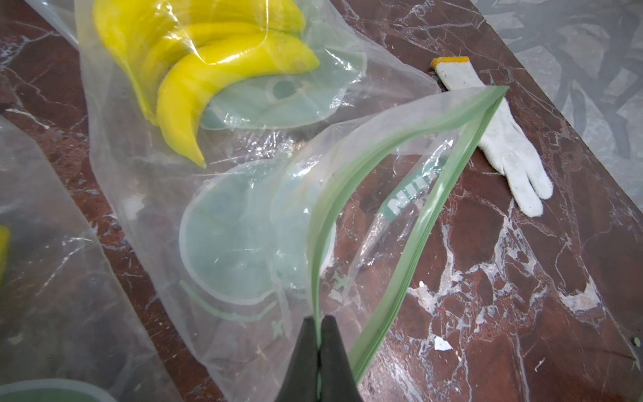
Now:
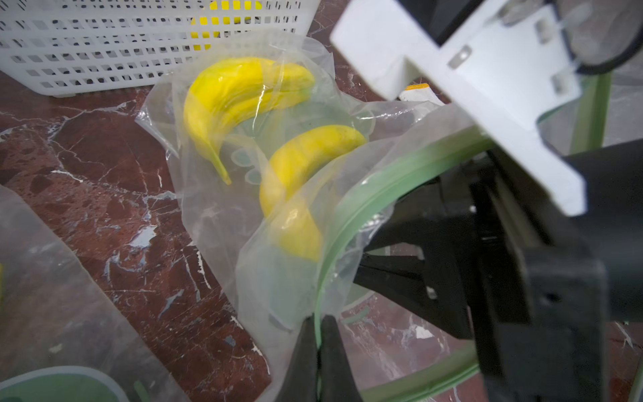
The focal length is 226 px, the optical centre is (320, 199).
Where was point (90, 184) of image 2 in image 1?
[60, 132]
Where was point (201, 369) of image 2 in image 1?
[196, 372]
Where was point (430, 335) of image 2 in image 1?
[449, 347]
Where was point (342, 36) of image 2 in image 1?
moved
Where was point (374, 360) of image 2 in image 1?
[389, 371]
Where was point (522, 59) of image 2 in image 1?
out of view
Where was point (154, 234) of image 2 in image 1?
[141, 206]
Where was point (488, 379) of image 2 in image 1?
moved
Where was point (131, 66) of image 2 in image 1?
out of view
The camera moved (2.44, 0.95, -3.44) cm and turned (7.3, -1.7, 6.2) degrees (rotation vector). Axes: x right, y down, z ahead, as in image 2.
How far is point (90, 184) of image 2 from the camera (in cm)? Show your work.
In image 1: (60, 132)
Lens distortion: small
Corrected for the turn = (60, 132) rotated by (-7.3, 1.7, -6.2) degrees = (76, 190)
Shift in x = 76 - 90 = -14 px
Pixels from centre = 76 - 320 = -244 px
Depth = (focal length * move right - pixels from centre * move ahead) / shift = (226 * 2.44 - (-244) * (-3.44)) / (-14) = (551.44 - 839.36) / (-14) = -287.92 / (-14) = 20.6 cm
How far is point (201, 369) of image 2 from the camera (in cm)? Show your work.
In image 1: (196, 372)
Lens distortion: small, but non-square pixels can throw off triangulation
Estimated depth ≈ 15.5 cm
